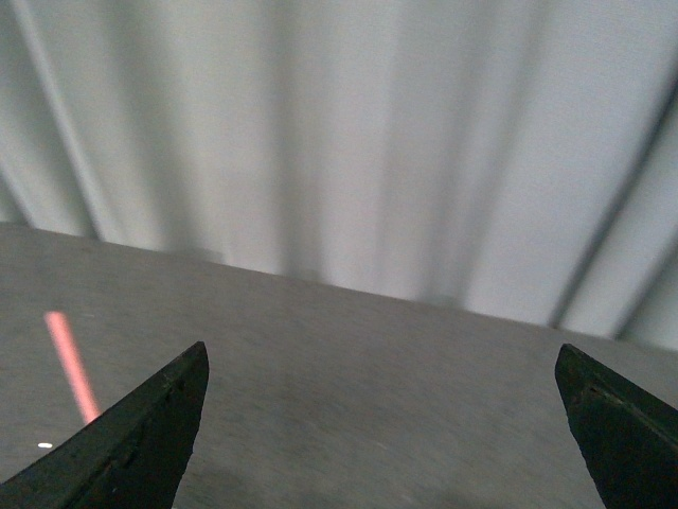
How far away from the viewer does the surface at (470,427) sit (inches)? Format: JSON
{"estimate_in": 16.8}

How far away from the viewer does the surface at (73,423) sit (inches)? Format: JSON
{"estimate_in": 16.5}

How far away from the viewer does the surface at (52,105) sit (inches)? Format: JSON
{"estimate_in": 21.3}

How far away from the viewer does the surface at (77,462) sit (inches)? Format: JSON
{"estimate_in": 2.5}

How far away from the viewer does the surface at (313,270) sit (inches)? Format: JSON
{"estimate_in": 24.6}

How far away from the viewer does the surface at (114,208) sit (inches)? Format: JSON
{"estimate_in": 24.3}

